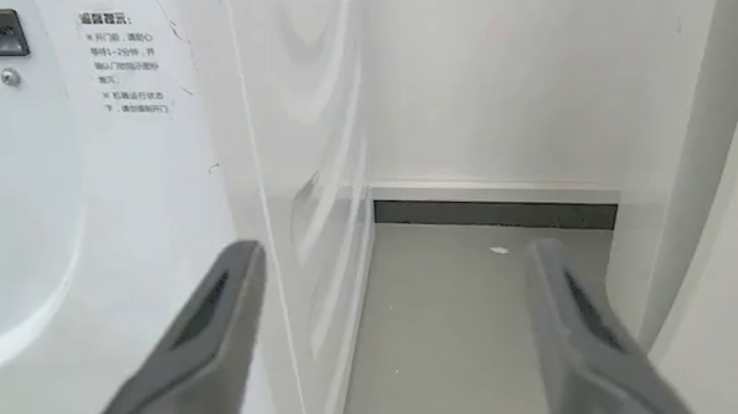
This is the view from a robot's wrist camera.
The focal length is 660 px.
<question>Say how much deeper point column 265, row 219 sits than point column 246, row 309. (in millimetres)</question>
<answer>Something like 291 millimeters.</answer>
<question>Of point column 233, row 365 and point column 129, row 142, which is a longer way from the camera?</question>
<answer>point column 129, row 142</answer>
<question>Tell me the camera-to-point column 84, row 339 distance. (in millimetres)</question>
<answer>Roughly 399 millimeters from the viewpoint.</answer>
